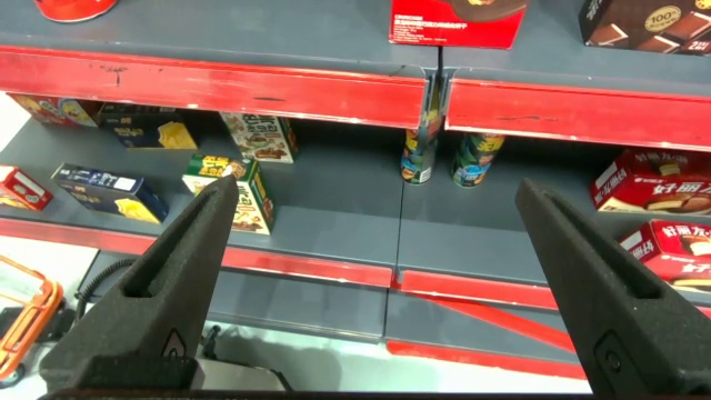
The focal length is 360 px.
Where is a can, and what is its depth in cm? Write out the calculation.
Pixel: (480, 146)
Endpoints: (458, 149), (490, 165)
Size in the image = √((490 − 458)² + (165 − 149)²) = 36 px
Real size ≈ 6.1 cm
Depth = focal length × real size / size in the image = 360 × 6.1 / 36 = 61.0 cm
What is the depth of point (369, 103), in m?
0.29
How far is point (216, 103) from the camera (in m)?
0.31
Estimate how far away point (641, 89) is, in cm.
26.9
